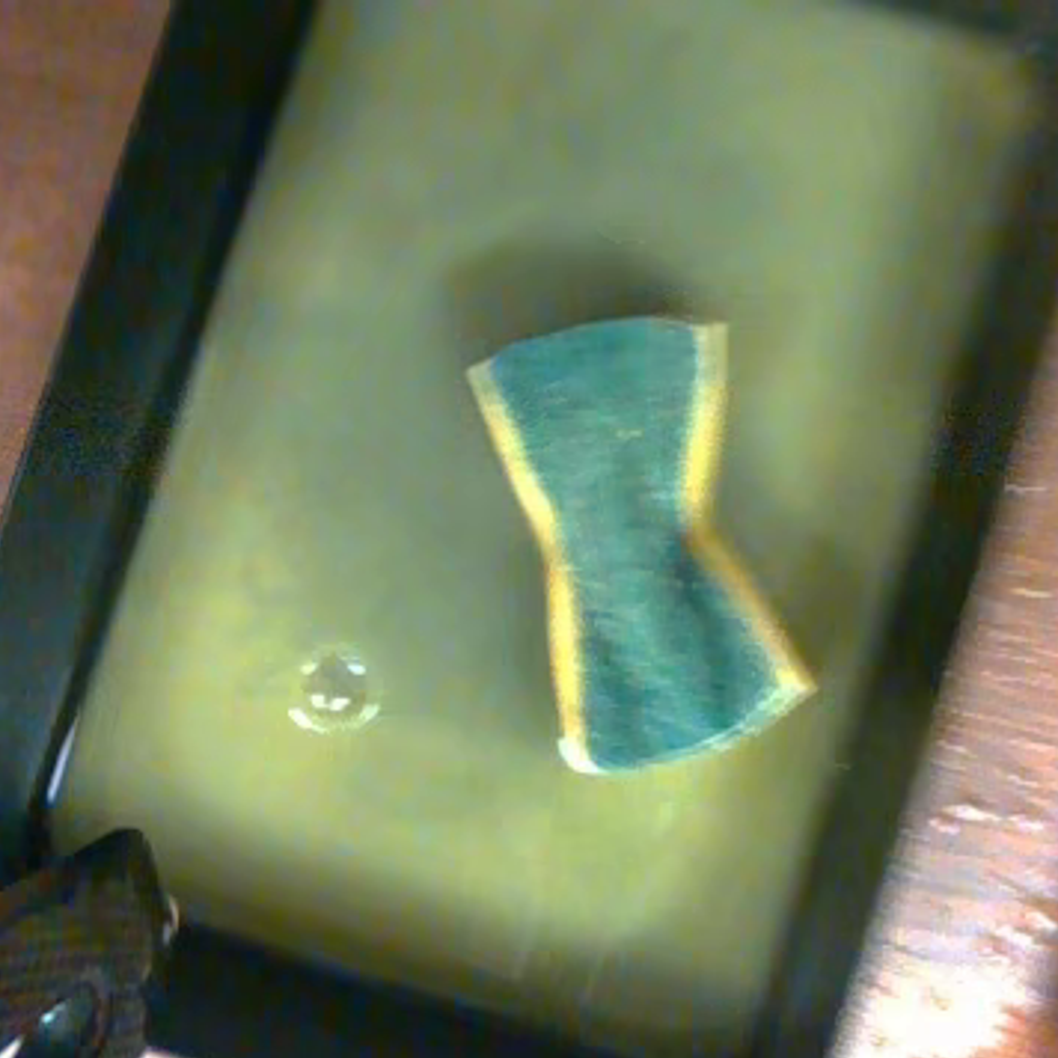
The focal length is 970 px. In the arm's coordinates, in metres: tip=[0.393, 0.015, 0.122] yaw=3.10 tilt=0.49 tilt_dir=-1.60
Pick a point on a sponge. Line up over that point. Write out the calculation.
Sponge: pixel (682, 673)
Where the gripper would land: (644, 721)
Gap right in the image ≈ 0.007 m
Gap up in the image ≈ 0.010 m
Image right, in the arm's axes = (cos(yaw), sin(yaw)) = (cos(3.10), sin(3.10)) = (-0.999, 0.042)
Image up, in the arm's axes = (-sin(yaw), cos(yaw)) = (-0.042, -0.999)
Move = gap right × image right + gap up × image up = 0.007 × (-0.999, 0.042) + 0.010 × (-0.042, -0.999) = (-0.007, -0.010) m
Goal = tip + move = (0.393, 0.015) + (-0.007, -0.010) = (0.386, 0.005) m
Length of the move = √((-0.007)² + (-0.010)²) = 0.012 m
Already lined up (within 0.02 m)? 0.012 < 0.02, so yes
